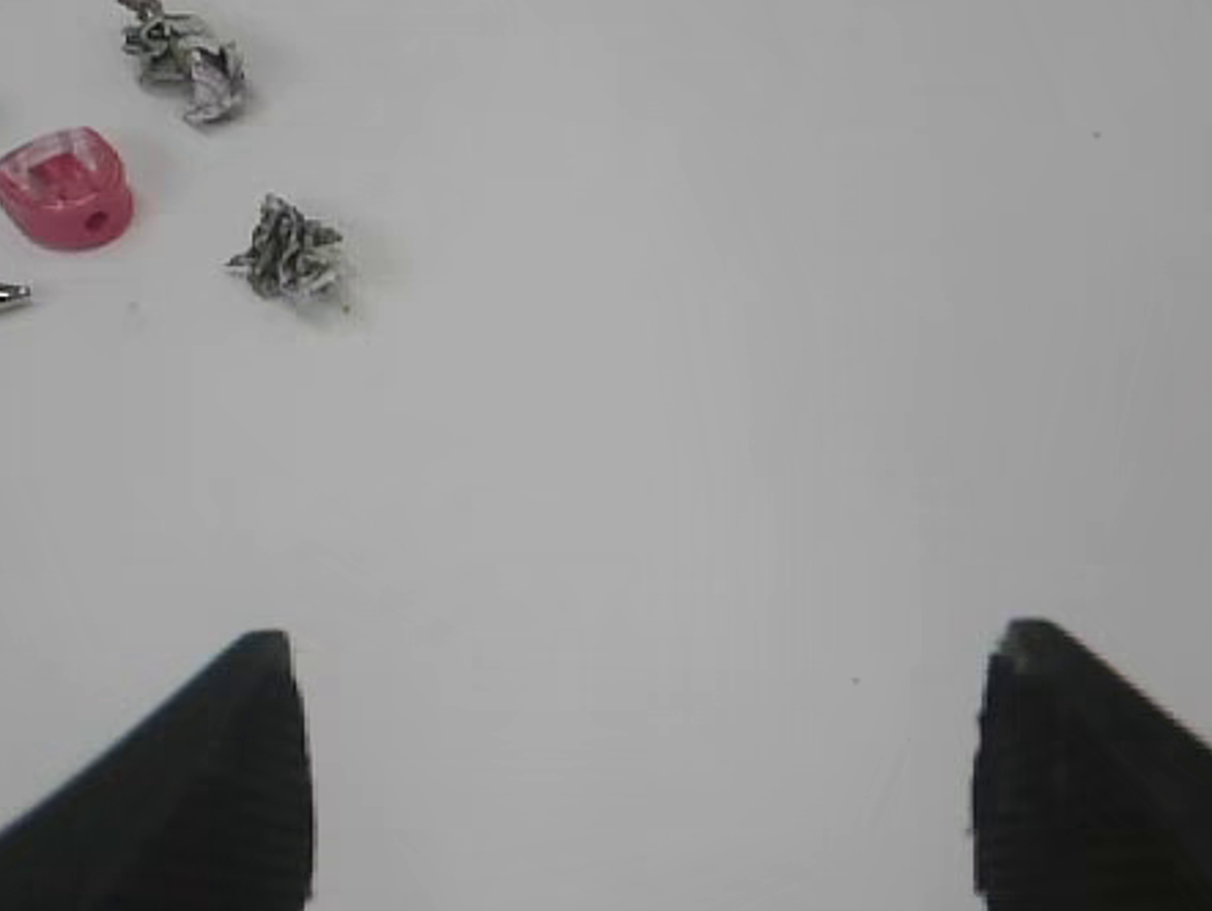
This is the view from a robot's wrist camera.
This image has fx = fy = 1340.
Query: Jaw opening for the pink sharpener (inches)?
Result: 1.4 in
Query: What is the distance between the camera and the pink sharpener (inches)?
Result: 16.9 in
